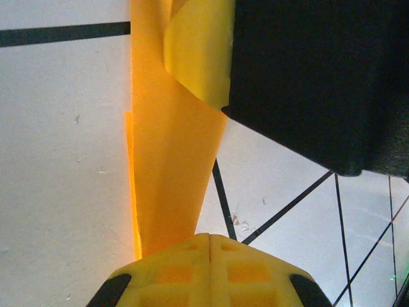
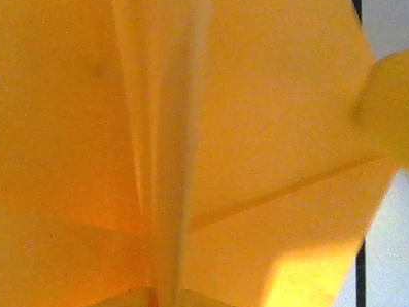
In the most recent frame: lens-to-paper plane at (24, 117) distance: 9.2 cm
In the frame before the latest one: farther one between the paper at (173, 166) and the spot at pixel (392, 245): the spot at pixel (392, 245)
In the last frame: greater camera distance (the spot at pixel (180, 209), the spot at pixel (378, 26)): the spot at pixel (378, 26)
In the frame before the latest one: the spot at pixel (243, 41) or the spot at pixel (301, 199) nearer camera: the spot at pixel (243, 41)
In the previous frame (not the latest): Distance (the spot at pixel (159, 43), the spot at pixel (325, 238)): 16.2 cm
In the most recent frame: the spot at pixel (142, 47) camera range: 10.4 cm
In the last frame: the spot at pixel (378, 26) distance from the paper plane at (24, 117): 11.2 cm
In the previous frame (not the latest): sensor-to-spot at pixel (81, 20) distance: 7.4 cm
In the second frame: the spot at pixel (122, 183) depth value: 10.3 cm
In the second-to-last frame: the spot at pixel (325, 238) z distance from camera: 17.2 cm
